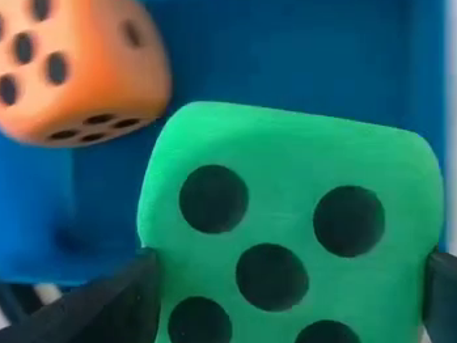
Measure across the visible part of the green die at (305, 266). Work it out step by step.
Physical size ≈ 6.8 cm
Edge pixels: (141, 239), (421, 286)
Size in pixels = √((421 − 141)² + (286 − 239)²) = 284 px
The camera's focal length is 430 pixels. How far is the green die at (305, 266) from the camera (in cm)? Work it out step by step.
Distance = focal length × physical size ÷ size in pixels = 430 × 6.8 ÷ 284 = 10.3 cm
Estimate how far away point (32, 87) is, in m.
0.209
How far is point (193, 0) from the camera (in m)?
0.271
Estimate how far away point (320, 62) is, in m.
0.252
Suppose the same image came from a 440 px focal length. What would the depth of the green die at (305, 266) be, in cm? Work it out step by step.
Distance = focal length × physical size ÷ size in pixels = 440 × 6.8 ÷ 284 = 10.5 cm
